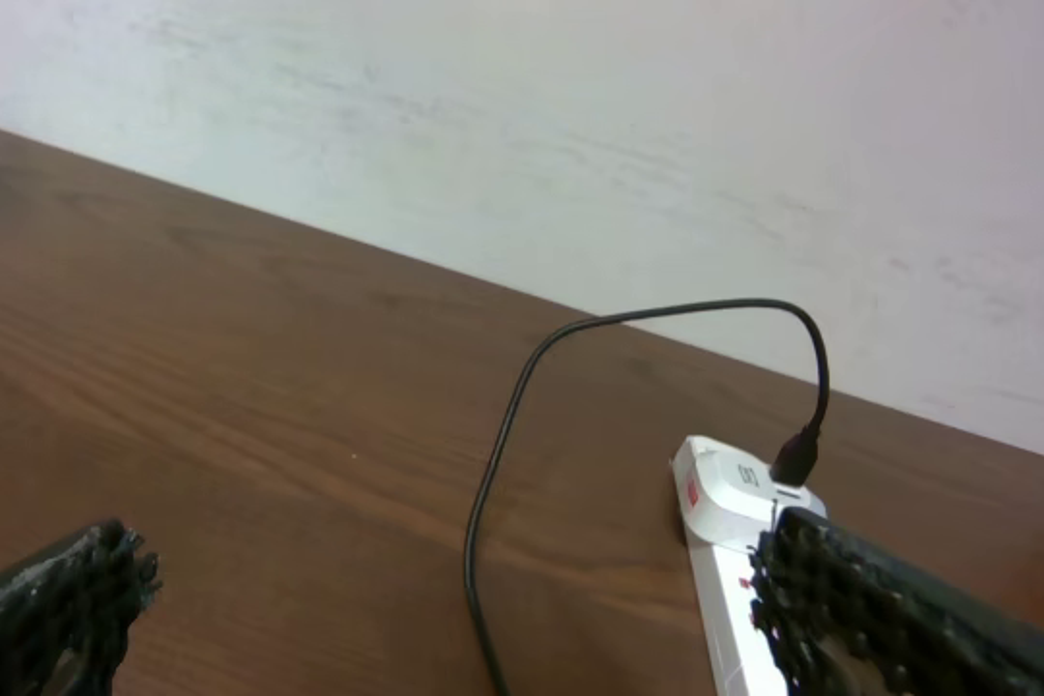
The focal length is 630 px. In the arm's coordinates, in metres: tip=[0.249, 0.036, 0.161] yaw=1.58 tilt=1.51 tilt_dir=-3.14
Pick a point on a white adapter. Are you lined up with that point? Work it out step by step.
White adapter: at (729, 495)
Going straight down, the gripper lands: below the image
Gap right in the image ≈ 0.176 m
Gap up in the image ≈ 0.184 m
Image right, in the arm's axes = (cos(yaw), sin(yaw)) = (cos(1.58), sin(1.58)) = (-0.009, 1.000)
Image up, in the arm's axes = (-sin(yaw), cos(yaw)) = (-1.000, -0.009)
Move = gap right * image right + gap up * image up = 0.176 * (-0.009, 1.000) + 0.184 * (-1.000, -0.009) = (-0.186, 0.174) m
New position = tip + move = (0.249, 0.036) + (-0.186, 0.174) = (0.063, 0.210) m
Distance to move = sqrt((-0.186)^2 + 0.174^2) = 0.255 m
Lined up (within 0.02 m)? 0.255 >= 0.02, so no
